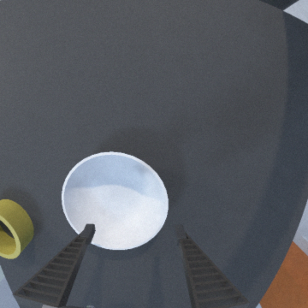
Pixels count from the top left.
Operator: The roll of tape @ (13, 221) closer than 8 cm to the fingertips?
Robot: no
